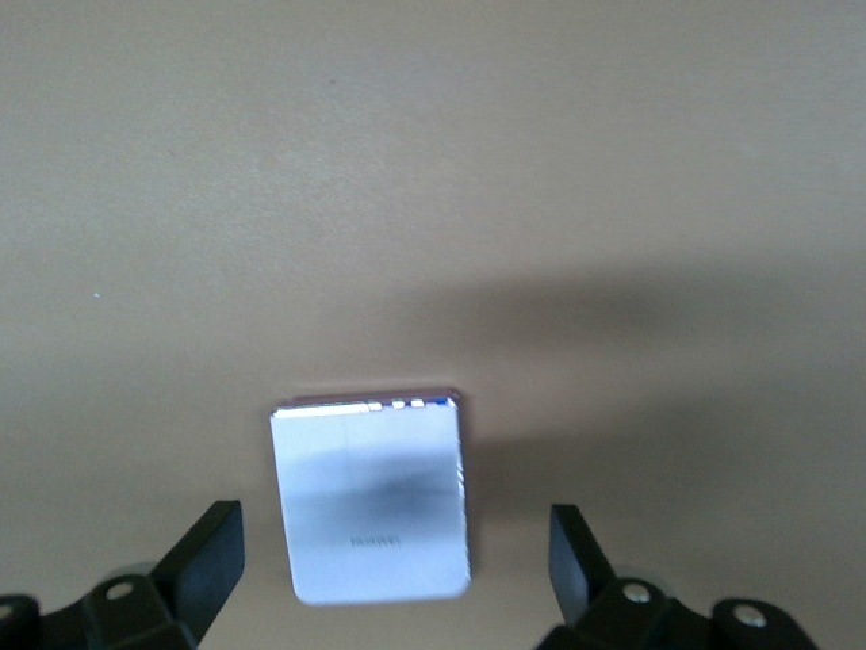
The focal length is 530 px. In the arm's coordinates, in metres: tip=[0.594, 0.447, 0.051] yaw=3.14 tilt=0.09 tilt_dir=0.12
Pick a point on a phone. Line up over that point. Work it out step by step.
Phone: pixel (372, 496)
Spot straight below the gripper: (416, 467)
Gap right in the image ≈ -0.018 m
Gap up in the image ≈ -0.011 m
Image right, in the arm's axes = (cos(yaw), sin(yaw)) = (cos(3.14), sin(3.14)) = (-1.000, 0.002)
Image up, in the arm's axes = (-sin(yaw), cos(yaw)) = (-0.002, -1.000)
Move = gap right × image right + gap up × image up = -0.018 × (-1.000, 0.002) + (-0.011) × (-0.002, -1.000) = (0.018, 0.011) m
Goal = tip + move = (0.594, 0.447) + (0.018, 0.011) = (0.612, 0.458) m
Length of the move = √(0.018² + 0.011²) = 0.021 m
Lined up before the move (within 0.02 m)? 0.021 ≥ 0.02, so no
